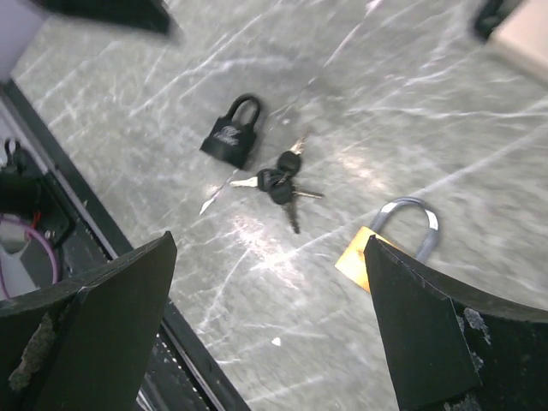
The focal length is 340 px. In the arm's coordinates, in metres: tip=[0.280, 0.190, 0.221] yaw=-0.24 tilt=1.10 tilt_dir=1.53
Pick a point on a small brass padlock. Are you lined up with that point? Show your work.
Small brass padlock: at (351, 265)
Spot straight below the gripper: (350, 258)
Gap right in the image ≈ 0.001 m
Gap up in the image ≈ -0.007 m
Image right, in the arm's axes = (cos(yaw), sin(yaw)) = (cos(-0.24), sin(-0.24)) = (0.971, -0.238)
Image up, in the arm's axes = (-sin(yaw), cos(yaw)) = (0.238, 0.971)
Move = gap right * image right + gap up * image up = 0.001 * (0.971, -0.238) + (-0.007) * (0.238, 0.971) = (-0.001, -0.007) m
New position = tip + move = (0.280, 0.190) + (-0.001, -0.007) = (0.279, 0.183) m
Distance to move = sqrt((-0.001)^2 + (-0.007)^2) = 0.007 m
Lined up (within 0.02 m)? 0.007 < 0.02, so yes
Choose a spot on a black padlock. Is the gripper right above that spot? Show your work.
Black padlock: at (229, 143)
Spot straight below the gripper: (350, 258)
Gap right in the image ≈ -0.129 m
Gap up in the image ≈ 0.128 m
Image right, in the arm's axes = (cos(yaw), sin(yaw)) = (cos(-0.24), sin(-0.24)) = (0.971, -0.238)
Image up, in the arm's axes = (-sin(yaw), cos(yaw)) = (0.238, 0.971)
Move = gap right * image right + gap up * image up = -0.129 * (0.971, -0.238) + 0.128 * (0.238, 0.971) = (-0.095, 0.155) m
New position = tip + move = (0.280, 0.190) + (-0.095, 0.155) = (0.185, 0.345) m
Distance to move = sqrt((-0.095)^2 + 0.155^2) = 0.182 m
Lined up (within 0.02 m)? 0.182 >= 0.02, so no
